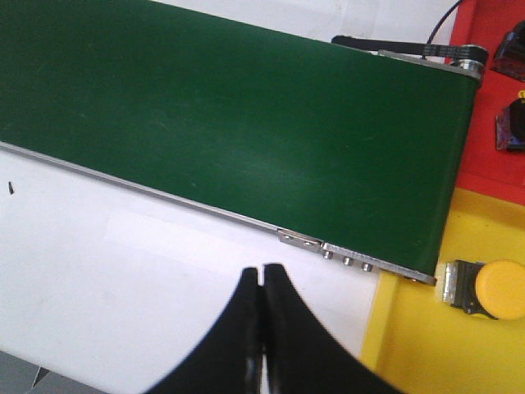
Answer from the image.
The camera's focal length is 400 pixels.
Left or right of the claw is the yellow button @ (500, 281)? right
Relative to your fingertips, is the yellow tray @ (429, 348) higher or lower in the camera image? lower
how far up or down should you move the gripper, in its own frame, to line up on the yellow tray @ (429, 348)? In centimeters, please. 16.0 down
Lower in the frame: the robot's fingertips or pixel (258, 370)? pixel (258, 370)
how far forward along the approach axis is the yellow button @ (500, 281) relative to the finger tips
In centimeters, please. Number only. 11.8
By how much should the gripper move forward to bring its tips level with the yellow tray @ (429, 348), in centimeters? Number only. 15.5
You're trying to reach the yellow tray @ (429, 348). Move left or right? right
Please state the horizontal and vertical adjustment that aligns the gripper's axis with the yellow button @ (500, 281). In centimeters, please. 15.0 to the right, then 7.4 down
